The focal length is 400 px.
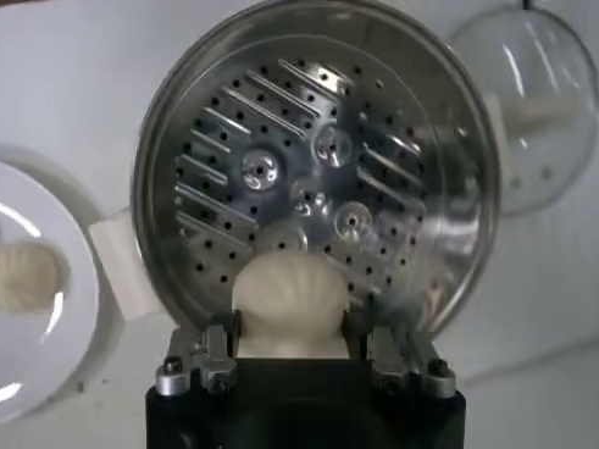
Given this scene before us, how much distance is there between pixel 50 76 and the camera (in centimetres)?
43.4

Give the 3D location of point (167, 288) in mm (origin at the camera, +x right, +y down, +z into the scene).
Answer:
(-102, 50, 303)

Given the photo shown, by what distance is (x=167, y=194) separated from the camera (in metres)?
0.333

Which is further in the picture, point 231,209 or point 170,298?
point 231,209

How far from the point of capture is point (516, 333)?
62.4 cm

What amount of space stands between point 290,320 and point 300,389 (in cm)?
7.8

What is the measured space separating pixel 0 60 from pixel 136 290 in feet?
1.113

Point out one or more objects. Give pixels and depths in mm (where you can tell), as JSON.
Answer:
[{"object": "plate", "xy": [81, 311], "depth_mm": 441}, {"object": "baozi", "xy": [288, 299]}, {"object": "steamer", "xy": [427, 134], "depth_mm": 366}]

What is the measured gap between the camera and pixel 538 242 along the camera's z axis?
2.007ft

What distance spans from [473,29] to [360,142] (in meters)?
0.314

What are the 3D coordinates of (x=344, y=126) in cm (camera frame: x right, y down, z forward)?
(4.0, -8.8, 36.3)

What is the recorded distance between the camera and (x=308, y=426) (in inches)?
5.00

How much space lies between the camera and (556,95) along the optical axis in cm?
58.7

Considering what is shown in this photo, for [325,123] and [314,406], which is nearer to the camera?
[314,406]

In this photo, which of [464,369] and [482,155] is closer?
[482,155]

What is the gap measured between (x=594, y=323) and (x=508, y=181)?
28.7 centimetres

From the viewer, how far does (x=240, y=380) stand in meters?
0.153

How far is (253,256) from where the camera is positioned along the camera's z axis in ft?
1.192
